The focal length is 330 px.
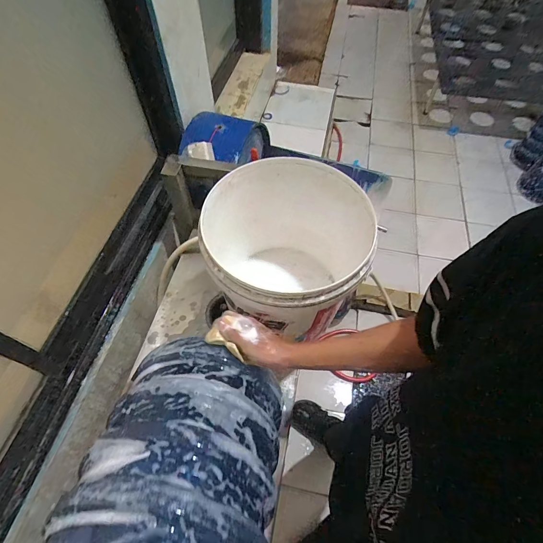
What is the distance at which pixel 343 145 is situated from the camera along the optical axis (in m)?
2.333

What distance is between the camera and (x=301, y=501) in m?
1.188

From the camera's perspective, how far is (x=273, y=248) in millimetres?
834

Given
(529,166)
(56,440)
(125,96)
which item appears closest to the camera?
(56,440)

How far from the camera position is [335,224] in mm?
729

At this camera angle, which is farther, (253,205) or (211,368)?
(253,205)

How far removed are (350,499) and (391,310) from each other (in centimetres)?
79.3

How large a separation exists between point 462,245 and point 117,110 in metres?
1.786

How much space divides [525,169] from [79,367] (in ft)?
8.527

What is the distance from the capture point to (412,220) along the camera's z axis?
1.843 m

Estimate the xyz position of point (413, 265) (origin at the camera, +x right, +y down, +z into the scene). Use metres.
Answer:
(0.780, -0.033, 1.784)

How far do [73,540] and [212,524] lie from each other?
13.0cm

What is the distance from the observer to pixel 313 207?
0.693 metres

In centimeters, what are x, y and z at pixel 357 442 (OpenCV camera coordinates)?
(33.5, 66.6, 126.8)

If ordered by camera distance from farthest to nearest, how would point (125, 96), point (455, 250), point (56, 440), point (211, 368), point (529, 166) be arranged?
point (529, 166) → point (455, 250) → point (125, 96) → point (56, 440) → point (211, 368)

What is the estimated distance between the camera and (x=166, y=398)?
1.440 ft

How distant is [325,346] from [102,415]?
640 mm

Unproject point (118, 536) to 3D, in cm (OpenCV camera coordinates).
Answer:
(-14.3, 24.8, 30.4)

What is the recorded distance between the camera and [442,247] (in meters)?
1.807

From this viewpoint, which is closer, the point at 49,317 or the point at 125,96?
the point at 125,96

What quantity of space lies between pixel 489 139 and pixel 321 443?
2.373 metres

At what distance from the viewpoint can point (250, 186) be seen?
2.121 ft

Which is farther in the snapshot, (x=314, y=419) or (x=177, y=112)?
(x=314, y=419)
